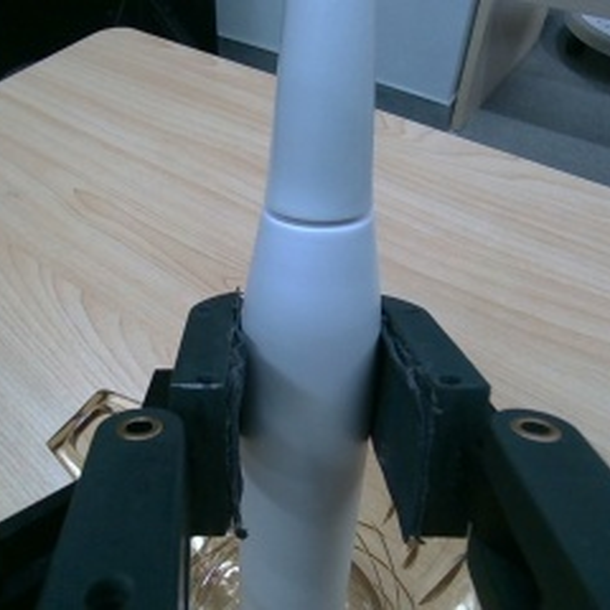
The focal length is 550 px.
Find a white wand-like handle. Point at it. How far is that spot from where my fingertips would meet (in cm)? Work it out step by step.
Where the fingertips would meet: pixel (299, 336), depth ≈ 11.2 cm
White wand-like handle: pixel (311, 313), depth ≈ 8.3 cm
Ahead = object depth - fingertip depth = 8.3 - 11.2 = -2.9 cm
Right of the fingertips ≈ 0.0 cm
Down from the fingertips ≈ -0.5 cm
Distance = sqrt(ahead^2 + right^2 + down^2) = sqrt((-2.9)^2 + 0.0^2 + (-0.5)^2) = 2.9 cm
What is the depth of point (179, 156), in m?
0.362
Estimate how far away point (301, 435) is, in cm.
9.1
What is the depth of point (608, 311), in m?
0.265
